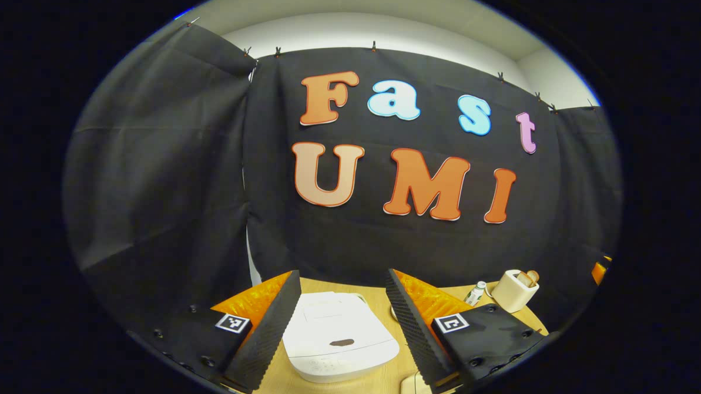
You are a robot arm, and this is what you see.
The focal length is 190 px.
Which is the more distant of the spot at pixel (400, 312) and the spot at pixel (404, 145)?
The spot at pixel (404, 145)
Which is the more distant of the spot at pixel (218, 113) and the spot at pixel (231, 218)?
The spot at pixel (231, 218)
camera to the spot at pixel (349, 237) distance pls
About 32.2 inches
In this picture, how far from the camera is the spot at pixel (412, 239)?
About 30.6 inches
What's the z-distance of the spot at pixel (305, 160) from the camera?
About 31.1 inches
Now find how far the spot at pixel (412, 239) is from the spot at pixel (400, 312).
About 28.7 inches
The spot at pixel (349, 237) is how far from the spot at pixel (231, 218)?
About 22.2 inches
